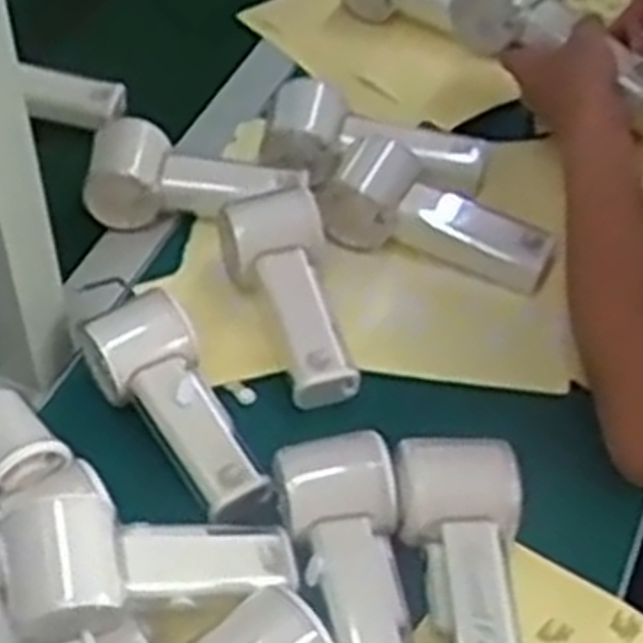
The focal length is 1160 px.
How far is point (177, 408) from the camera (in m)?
0.65
